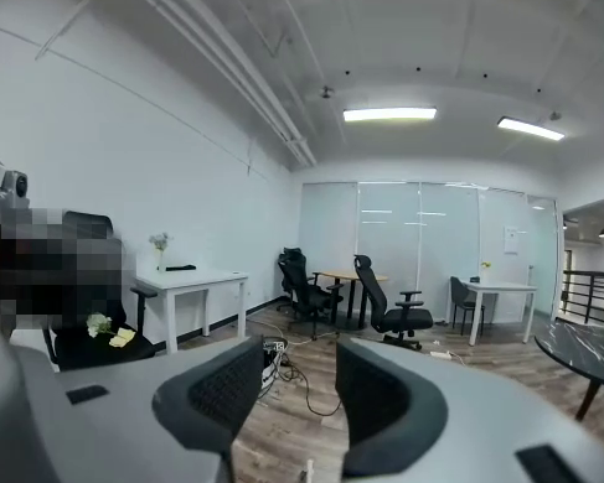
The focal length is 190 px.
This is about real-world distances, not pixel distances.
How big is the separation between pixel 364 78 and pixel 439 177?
199.8 centimetres

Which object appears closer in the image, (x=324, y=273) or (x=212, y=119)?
(x=212, y=119)

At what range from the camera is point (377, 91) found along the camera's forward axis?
7.461 feet

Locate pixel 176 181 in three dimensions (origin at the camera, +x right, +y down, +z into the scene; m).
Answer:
(-1.120, -0.545, 1.464)

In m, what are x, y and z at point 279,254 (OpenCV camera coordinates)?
(-0.391, 0.228, 3.252)

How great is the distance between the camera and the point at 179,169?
58.00 inches

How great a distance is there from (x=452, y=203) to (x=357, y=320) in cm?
246.0

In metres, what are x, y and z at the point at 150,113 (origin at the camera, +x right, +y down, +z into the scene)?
(-1.249, -1.073, 1.131)

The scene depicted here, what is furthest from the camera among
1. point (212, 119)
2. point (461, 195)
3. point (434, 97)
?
point (461, 195)

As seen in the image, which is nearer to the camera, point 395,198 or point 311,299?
point 311,299

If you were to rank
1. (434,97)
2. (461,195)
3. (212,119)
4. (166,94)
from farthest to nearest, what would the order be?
(461,195)
(434,97)
(212,119)
(166,94)

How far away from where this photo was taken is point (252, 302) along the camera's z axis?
2625 mm

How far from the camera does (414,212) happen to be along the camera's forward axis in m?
2.806

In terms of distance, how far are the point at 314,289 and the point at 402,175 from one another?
2417 millimetres

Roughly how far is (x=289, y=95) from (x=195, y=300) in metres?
3.180

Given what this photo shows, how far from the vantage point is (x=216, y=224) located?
194.4 cm

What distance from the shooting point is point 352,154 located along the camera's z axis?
323.3cm

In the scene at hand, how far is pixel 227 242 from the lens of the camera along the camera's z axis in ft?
6.970

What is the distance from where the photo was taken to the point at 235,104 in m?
2.006

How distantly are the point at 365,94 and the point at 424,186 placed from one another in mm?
1763

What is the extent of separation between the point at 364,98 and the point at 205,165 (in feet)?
8.391

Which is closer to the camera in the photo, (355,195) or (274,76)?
(274,76)

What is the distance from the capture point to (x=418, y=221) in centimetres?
277.8
